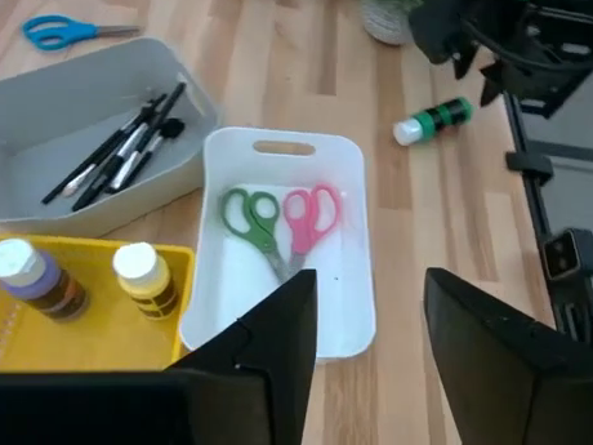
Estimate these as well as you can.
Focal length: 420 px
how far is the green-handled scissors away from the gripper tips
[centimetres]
30.7cm.
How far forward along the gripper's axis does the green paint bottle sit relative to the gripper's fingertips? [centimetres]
38.5cm.
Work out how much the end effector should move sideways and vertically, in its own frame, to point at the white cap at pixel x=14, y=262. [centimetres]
Left: 21.8cm, down: 6.2cm.
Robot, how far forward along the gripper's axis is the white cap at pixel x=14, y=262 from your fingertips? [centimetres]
14.1cm.
